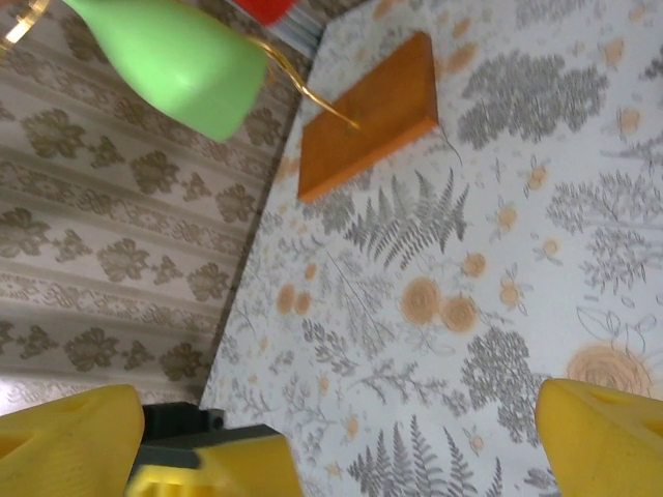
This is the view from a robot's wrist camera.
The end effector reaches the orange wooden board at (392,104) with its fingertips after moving 63 millimetres right, 29 millimetres up and 386 millimetres forward.
